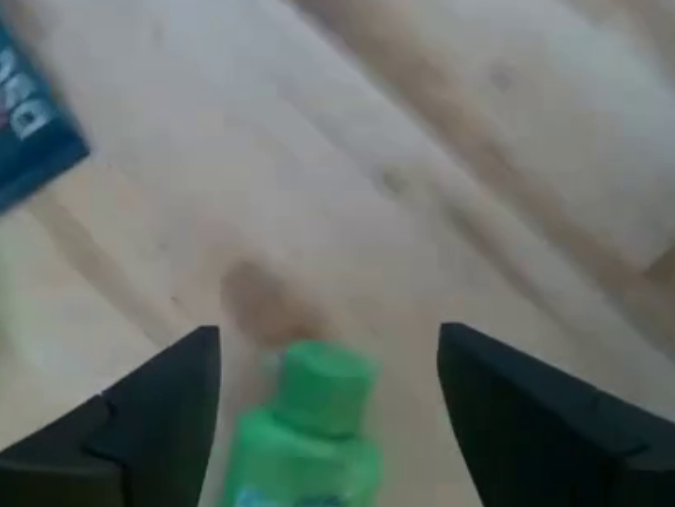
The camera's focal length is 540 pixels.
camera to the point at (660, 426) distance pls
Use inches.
About 2.7 in.

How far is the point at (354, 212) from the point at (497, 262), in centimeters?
Estimated: 3.8 cm.

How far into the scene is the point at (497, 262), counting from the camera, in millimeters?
The depth is 139 mm.

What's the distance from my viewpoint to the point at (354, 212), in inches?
5.7 in from the camera.

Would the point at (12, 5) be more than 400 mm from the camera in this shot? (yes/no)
no

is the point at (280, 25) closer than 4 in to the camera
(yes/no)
no

